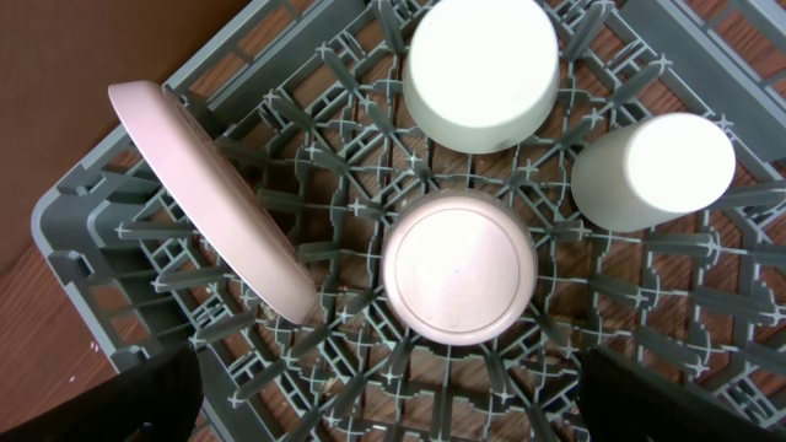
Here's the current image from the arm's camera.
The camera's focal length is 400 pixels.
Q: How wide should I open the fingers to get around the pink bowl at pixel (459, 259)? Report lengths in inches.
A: 3.9 inches
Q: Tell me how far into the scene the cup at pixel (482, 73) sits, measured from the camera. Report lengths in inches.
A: 10.4 inches
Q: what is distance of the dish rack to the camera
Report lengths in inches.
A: 14.9 inches
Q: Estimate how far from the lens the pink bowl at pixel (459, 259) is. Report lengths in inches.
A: 10.3 inches
